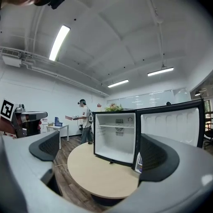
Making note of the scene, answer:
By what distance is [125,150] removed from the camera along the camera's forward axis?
2.074 feet

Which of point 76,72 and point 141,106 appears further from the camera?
point 141,106

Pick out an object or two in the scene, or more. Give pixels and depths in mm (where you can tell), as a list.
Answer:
- shelf (116, 125): 607 mm
- small bottle (140, 168)

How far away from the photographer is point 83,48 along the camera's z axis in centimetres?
196.5

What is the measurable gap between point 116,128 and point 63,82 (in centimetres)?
352.1

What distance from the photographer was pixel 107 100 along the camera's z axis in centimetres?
535.9

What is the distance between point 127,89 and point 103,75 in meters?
2.10

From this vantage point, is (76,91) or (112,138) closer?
(112,138)

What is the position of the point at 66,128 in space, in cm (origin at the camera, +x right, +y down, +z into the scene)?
(-198.6, 113.0, 264.3)

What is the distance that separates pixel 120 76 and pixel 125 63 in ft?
3.31

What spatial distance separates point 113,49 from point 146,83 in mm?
3114

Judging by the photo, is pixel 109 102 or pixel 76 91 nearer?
pixel 76 91

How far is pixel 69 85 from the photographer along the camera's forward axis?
3032mm

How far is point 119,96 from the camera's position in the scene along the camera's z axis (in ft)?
16.04

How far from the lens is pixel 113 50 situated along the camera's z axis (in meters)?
2.26

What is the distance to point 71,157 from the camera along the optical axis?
472 millimetres

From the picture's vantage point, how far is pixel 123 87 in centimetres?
476.9

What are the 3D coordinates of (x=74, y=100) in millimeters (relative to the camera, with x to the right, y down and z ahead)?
(-1806, -315, 3235)
